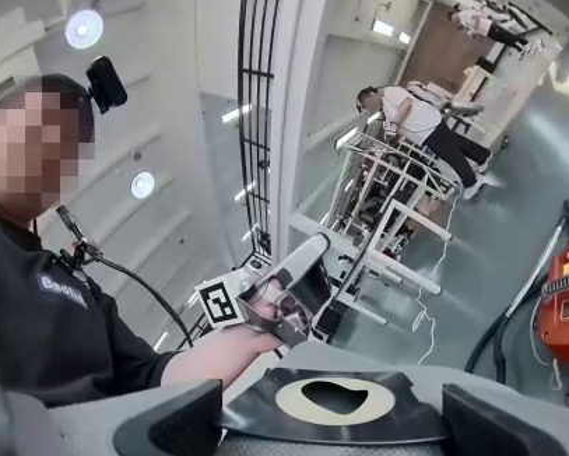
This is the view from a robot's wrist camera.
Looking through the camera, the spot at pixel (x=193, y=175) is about 519.4 centimeters away.
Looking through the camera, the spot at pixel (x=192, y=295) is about 735.3 centimeters away.
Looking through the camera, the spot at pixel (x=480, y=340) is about 60.9 centimeters away.
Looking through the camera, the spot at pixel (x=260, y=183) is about 446.3 centimeters away.
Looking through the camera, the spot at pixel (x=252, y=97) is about 321.8 centimeters away.
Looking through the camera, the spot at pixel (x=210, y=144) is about 495.7 centimeters away.
